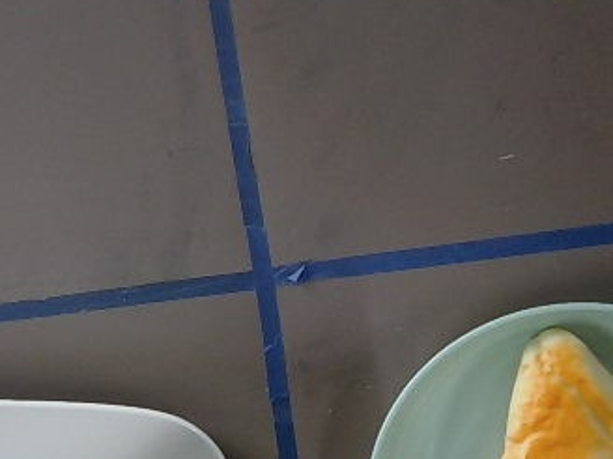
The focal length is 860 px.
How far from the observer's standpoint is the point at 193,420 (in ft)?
1.476

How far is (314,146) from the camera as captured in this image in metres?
0.427

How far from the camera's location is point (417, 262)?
42.4cm

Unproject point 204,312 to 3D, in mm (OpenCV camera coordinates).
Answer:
(-52, 43, 444)

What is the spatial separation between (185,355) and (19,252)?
0.338 ft

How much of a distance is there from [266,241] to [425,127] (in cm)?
9.6

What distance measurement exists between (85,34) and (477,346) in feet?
0.810

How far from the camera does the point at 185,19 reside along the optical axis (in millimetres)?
431

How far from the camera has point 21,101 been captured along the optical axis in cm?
44.9

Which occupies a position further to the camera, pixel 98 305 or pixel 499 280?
pixel 98 305

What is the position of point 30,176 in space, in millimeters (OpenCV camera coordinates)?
(-142, -27, 452)

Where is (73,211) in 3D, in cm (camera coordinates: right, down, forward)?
(-12.0, -0.9, 45.0)

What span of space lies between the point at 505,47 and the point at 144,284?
0.700ft

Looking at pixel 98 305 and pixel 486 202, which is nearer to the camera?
pixel 486 202

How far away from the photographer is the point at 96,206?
448 millimetres

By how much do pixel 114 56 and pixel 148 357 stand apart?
0.153 meters

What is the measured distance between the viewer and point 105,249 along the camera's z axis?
450mm

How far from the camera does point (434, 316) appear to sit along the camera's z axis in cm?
42.5

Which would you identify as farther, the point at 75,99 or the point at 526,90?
the point at 75,99

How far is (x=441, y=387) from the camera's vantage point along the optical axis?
0.416 metres

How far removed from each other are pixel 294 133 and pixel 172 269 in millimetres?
94
